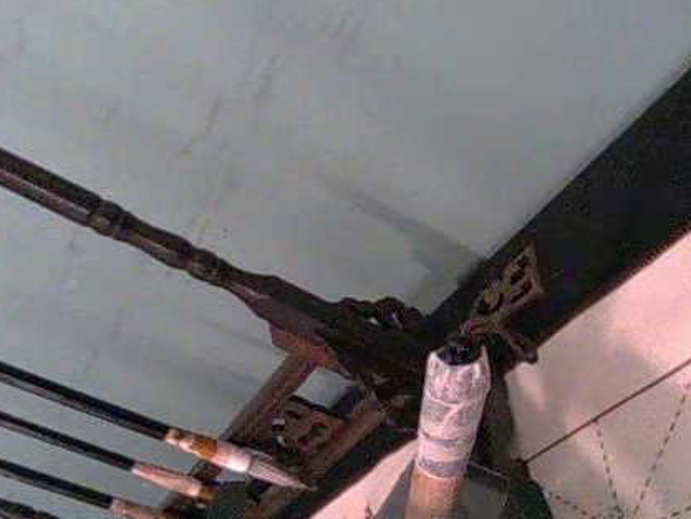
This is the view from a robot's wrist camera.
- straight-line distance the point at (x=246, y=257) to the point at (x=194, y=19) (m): 0.15
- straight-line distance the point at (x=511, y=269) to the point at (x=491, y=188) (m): 0.05
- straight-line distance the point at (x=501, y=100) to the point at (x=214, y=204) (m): 0.17
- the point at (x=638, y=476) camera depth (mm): 232
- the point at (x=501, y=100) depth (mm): 337
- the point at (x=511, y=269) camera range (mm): 362
